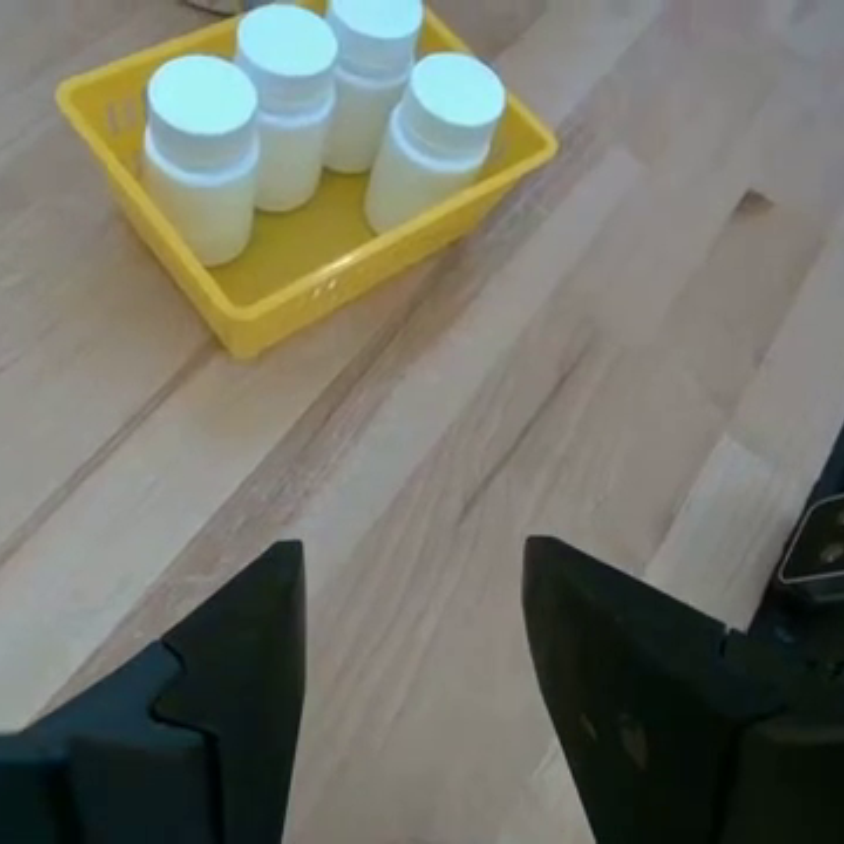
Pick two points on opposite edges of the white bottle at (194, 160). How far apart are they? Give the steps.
Physical size ≈ 3.8 cm
Opposite edges: (144, 157), (257, 164)
Apparent size = √((257 − 144)² + (164 − 157)²) = 113 px
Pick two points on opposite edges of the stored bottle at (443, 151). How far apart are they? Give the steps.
Physical size ≈ 3.7 cm
Opposite edges: (388, 130), (480, 165)
Apparent size = √((480 − 388)² + (165 − 130)²) = 98 px
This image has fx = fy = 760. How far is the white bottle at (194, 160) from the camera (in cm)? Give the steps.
Distance from the camera = focal length × physical size / apparent size = 760 × 3.8 / 113 = 25.6 cm
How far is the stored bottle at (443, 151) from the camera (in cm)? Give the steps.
Distance from the camera = focal length × physical size / apparent size = 760 × 3.7 / 98 = 28.7 cm
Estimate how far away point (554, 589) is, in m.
0.091
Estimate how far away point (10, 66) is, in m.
0.331
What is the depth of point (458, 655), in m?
0.266
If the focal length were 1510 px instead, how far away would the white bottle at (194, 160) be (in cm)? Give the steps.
Distance from the camera = focal length × physical size / apparent size = 1510 × 3.8 / 113 = 50.8 cm
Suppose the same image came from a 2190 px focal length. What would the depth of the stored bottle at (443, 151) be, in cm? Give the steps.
Distance from the camera = focal length × physical size / apparent size = 2190 × 3.7 / 98 = 82.7 cm
